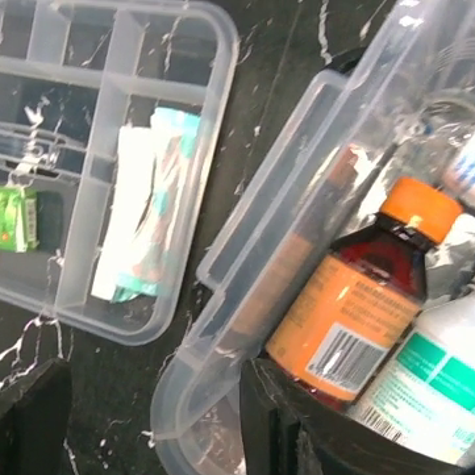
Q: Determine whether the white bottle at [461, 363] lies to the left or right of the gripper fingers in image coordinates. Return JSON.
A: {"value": "right"}
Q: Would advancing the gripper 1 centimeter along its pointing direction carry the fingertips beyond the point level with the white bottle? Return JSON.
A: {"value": false}
